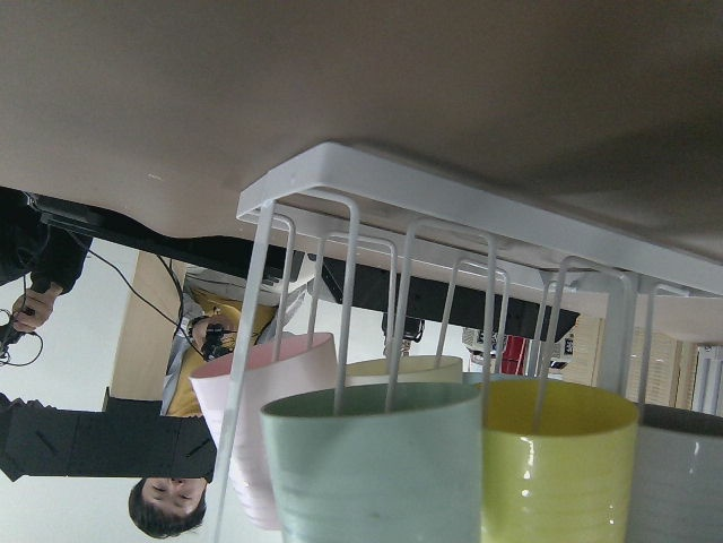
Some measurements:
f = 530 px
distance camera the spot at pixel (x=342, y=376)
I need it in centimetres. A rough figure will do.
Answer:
It's about 20 cm away.
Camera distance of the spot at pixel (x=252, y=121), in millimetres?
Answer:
I'd say 169 mm.
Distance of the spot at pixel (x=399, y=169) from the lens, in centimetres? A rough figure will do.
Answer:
It's about 18 cm away.
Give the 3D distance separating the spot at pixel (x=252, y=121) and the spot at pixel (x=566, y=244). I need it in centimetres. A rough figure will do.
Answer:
About 13 cm, straight-line.
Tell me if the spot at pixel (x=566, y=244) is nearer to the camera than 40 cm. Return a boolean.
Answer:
True
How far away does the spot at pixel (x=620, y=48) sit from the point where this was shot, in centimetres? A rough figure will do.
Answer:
Roughly 10 cm from the viewpoint.
